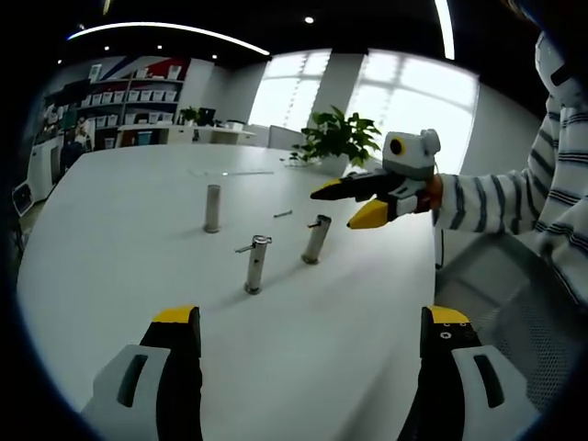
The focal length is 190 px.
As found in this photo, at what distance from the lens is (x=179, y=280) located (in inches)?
6.44

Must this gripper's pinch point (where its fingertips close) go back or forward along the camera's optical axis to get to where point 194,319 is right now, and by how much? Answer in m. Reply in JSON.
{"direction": "back", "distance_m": 0.031}

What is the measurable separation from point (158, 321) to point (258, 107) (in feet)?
15.00

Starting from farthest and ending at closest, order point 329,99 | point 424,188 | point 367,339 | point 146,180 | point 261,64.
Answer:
point 261,64 → point 329,99 → point 146,180 → point 424,188 → point 367,339

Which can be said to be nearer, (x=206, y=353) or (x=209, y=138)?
(x=206, y=353)

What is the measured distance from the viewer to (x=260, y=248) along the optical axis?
162 millimetres

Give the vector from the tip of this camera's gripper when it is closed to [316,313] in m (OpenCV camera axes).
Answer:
(0.006, 0.032, 0.070)

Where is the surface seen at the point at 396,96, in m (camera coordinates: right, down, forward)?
(1.215, -1.762, 2.022)

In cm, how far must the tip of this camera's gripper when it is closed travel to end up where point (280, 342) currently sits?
5.8

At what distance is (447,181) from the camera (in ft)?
0.81

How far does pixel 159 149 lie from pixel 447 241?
2.86 meters

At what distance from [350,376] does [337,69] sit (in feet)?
11.35

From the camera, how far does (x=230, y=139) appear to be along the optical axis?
3013 mm

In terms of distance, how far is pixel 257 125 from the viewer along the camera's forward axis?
3712mm

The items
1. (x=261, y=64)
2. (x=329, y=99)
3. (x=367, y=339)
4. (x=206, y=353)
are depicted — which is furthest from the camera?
(x=261, y=64)

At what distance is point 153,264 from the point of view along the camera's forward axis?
0.542ft

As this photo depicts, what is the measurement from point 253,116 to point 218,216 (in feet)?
14.60

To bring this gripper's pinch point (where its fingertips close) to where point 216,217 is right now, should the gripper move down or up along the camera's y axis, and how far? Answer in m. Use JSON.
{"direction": "up", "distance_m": 0.070}

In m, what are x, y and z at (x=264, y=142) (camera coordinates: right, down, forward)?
(-0.872, -1.683, 3.660)

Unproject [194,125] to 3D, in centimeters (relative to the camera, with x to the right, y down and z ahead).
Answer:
(-193.8, -172.4, 262.7)

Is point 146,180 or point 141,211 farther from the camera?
point 146,180

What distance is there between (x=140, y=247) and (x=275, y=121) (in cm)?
389.1

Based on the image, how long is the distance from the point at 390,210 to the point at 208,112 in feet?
12.88

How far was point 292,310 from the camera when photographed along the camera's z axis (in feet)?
0.59

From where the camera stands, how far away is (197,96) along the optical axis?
12.010 ft

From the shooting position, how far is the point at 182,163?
0.51 m

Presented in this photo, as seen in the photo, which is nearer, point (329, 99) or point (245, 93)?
point (329, 99)
